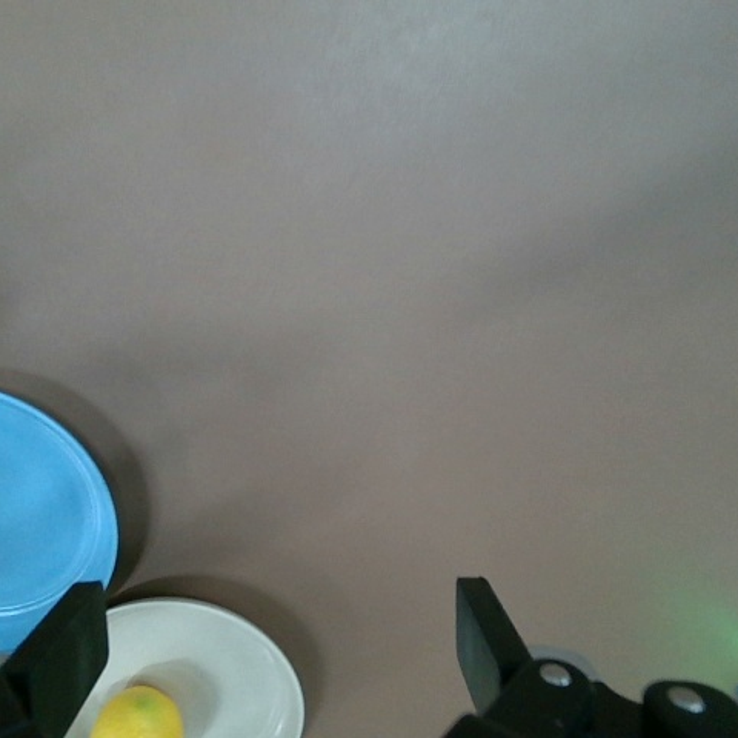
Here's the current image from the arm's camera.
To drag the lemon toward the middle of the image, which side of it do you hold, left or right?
Right.
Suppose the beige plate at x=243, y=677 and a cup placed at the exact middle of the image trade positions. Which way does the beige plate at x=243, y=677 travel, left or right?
Right.
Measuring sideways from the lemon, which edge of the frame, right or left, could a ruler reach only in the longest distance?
Right.
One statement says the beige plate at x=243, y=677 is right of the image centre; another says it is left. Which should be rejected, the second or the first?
The first.
